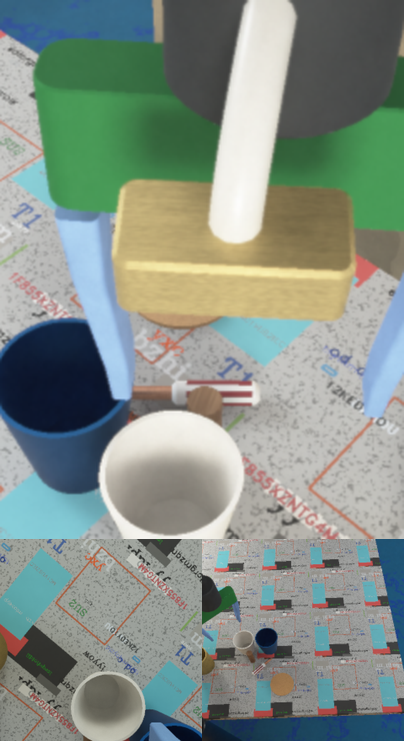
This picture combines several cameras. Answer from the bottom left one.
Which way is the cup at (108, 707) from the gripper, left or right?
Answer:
Looks like right.
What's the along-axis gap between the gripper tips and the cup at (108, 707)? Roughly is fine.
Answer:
19 cm ahead.
